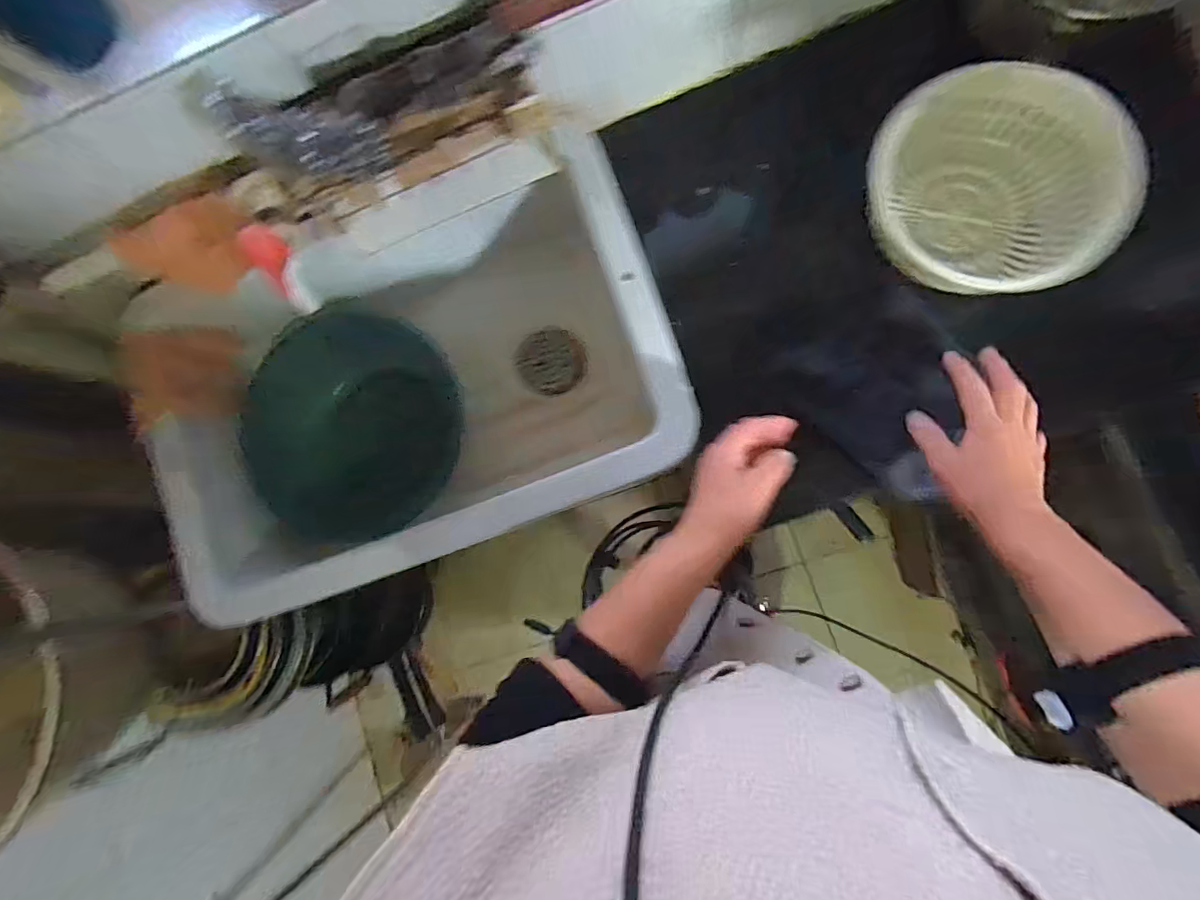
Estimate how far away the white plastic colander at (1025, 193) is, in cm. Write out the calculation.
Edge pixels: (866, 176), (1150, 176)
Physical size ≈ 28.0 cm
Apparent size = 1150 − 866 = 284 px
Focal length ≈ 510 px
Depth = focal length × physical size / apparent size = 510 × 28.0 / 284 = 50.3 cm
